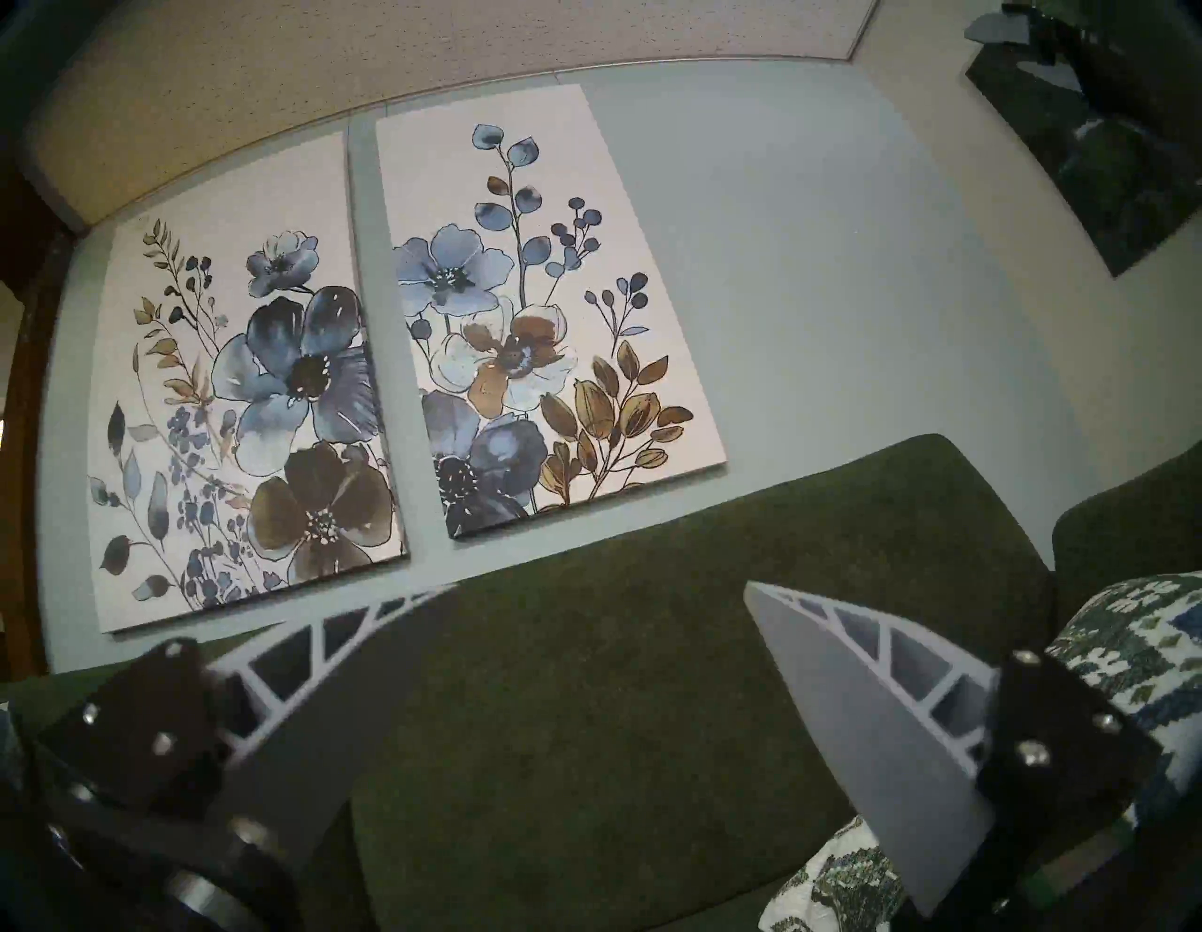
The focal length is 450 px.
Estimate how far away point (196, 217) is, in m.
1.05
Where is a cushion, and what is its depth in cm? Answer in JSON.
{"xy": [598, 758], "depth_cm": 45.1}
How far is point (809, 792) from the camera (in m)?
0.42
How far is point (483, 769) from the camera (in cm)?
45.2
